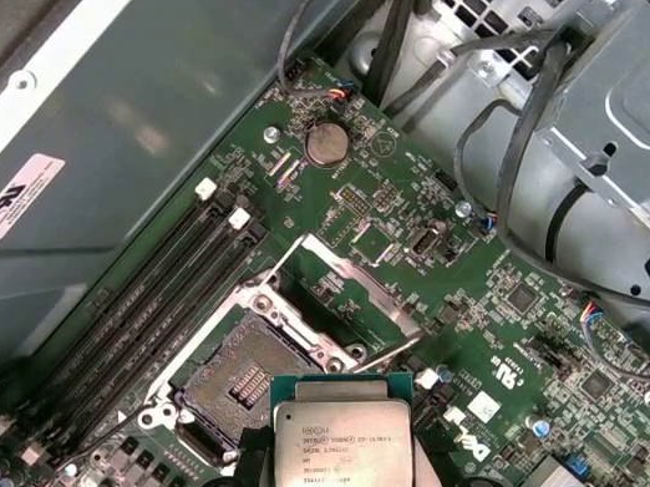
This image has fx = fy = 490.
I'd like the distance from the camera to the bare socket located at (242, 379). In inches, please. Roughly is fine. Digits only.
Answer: 9
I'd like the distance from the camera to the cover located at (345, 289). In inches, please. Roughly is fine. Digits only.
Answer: 10
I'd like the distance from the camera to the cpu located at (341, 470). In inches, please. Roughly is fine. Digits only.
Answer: 6
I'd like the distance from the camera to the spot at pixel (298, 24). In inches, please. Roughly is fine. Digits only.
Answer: 8
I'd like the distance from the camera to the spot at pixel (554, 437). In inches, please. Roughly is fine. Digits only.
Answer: 10
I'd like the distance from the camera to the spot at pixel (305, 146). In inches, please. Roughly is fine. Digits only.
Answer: 9
